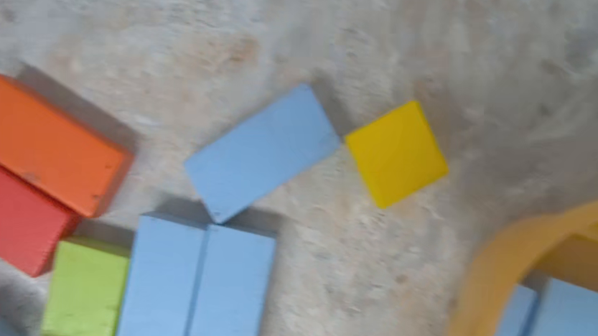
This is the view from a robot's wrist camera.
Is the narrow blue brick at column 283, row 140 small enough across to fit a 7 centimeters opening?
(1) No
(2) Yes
(2) Yes
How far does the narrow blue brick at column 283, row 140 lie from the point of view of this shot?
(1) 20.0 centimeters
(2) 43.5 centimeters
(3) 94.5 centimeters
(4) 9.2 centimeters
(1) 20.0 centimeters
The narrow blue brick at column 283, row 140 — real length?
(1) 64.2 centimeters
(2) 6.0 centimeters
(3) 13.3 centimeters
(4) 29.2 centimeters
(2) 6.0 centimeters
